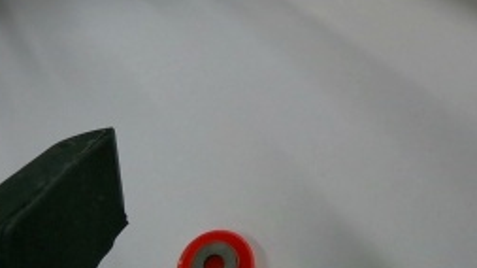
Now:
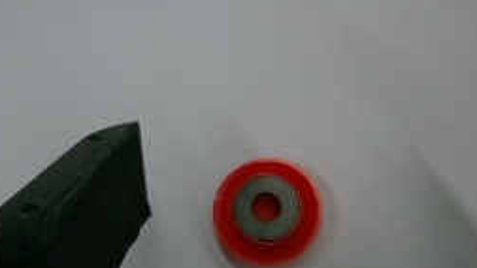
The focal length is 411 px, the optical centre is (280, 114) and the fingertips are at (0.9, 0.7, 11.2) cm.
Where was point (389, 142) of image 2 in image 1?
[307, 210]
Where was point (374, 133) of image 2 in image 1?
[295, 205]
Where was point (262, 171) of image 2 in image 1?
[212, 239]
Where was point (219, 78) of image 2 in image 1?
[182, 175]
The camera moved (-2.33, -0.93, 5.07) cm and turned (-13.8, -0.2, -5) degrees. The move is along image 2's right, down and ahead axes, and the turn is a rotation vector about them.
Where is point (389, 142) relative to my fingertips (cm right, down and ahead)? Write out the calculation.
In image 1: (307, 210)
Lens distortion: small
Without the rotation = (307, 210) rotated by (13.8, 0.2, 5) degrees = (304, 111)
Shift in x = 304 - 389 = -85 px
Pixels from centre = 304 - 280 = 24 px
Depth = (focal length * move right - pixels from centre * move ahead) / shift = (411 * (-2.33) - 24 * 5.07) / (-85) = (-957.63 - 121.68) / (-85) = -1079.31 / (-85) = 12.7 cm
Right of the camera = (x - centre x) * depth / focal length = (389 - 280) * 12.7 / 411 = 3.4 cm
Down from the camera = (y - centre y) * depth / focal length = (142 - 114) * 12.7 / 411 = 0.9 cm
Offset = (right, down, depth) - fingertips = (3.4, 0.9, 12.7) - (0.9, 0.7, 11.2) = (2.5, 0.2, 1.5) cm
Between the fingers? maybe
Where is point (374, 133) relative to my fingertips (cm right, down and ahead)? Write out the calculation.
In image 1: (295, 205)
Lens distortion: small
Without the rotation = (295, 205) rotated by (13.8, 0.2, 5) degrees = (293, 106)
Shift in x = 293 - 374 = -81 px
Pixels from centre = 293 - 280 = 13 px
Depth = (focal length * move right - pixels from centre * move ahead) / shift = (411 * (-2.33) - 13 * 5.07) / (-81) = (-957.63 - 65.91) / (-81) = -1023.54 / (-81) = 12.6 cm
Right of the camera = (x - centre x) * depth / focal length = (374 - 280) * 12.6 / 411 = 2.9 cm
Down from the camera = (y - centre y) * depth / focal length = (133 - 114) * 12.6 / 411 = 0.6 cm
Offset = (right, down, depth) - fingertips = (2.9, 0.6, 12.6) - (0.9, 0.7, 11.2) = (2.0, -0.1, 1.4) cm
Between the fingers? maybe
